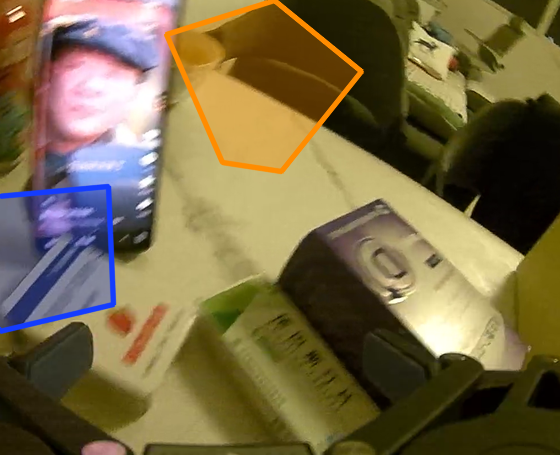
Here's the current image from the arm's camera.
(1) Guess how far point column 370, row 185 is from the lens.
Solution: 399 millimeters or so.
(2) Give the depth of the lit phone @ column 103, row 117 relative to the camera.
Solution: The lit phone @ column 103, row 117 sits about 200 millimeters away.
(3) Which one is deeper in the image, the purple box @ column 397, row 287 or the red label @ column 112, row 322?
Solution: The purple box, it's more distant.
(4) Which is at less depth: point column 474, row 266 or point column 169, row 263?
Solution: Point column 169, row 263 is in front.
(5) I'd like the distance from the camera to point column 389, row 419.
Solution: It's roughly 71 millimeters from the lens.
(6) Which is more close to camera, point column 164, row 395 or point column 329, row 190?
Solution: Pretty sure it's point column 164, row 395.
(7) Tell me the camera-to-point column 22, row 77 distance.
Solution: About 209 millimeters from the camera.
